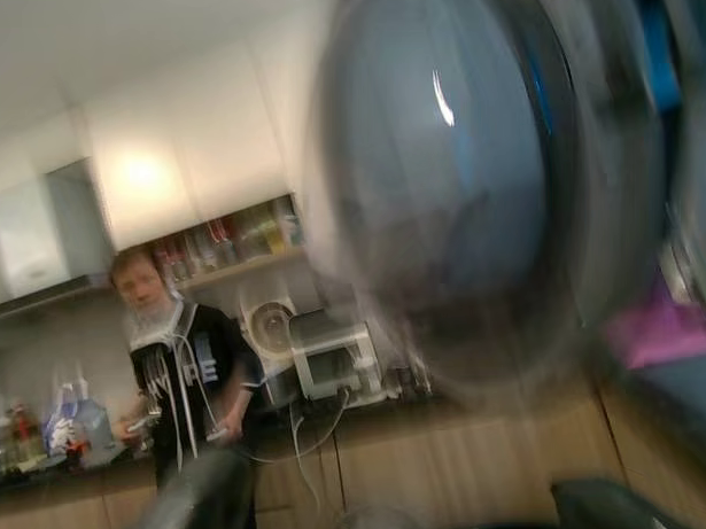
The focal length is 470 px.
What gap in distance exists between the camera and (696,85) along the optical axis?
0.760 feet

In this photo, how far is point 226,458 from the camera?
0.239 ft

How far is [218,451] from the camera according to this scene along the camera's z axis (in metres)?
0.074

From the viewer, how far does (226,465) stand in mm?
72

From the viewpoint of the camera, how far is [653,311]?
0.942 ft

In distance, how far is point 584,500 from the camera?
5.8cm

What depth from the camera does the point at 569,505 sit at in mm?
59
